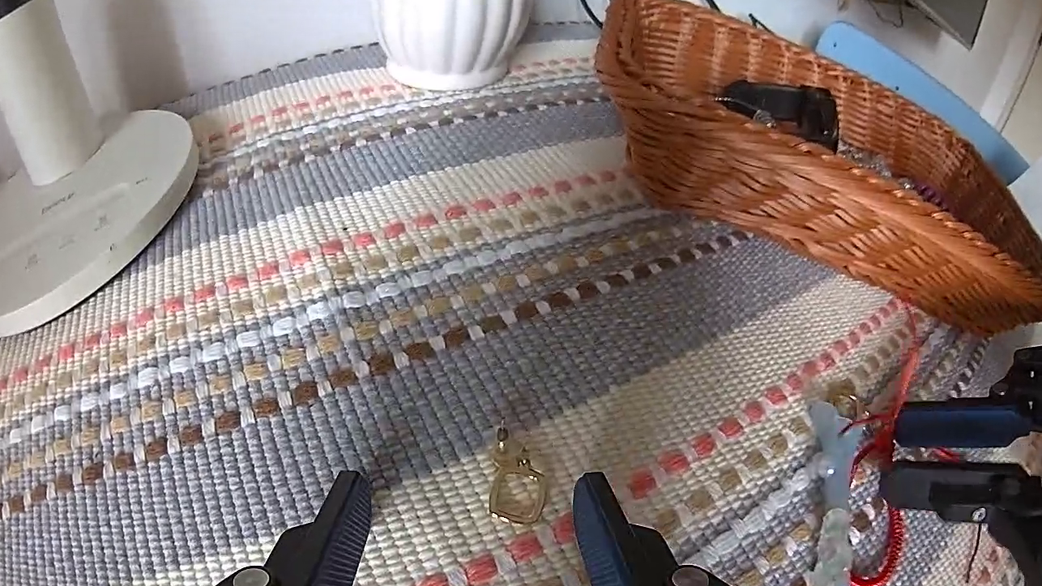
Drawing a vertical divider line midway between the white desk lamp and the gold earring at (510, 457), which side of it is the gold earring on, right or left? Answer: Right
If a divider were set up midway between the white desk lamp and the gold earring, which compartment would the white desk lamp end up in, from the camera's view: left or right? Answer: Left
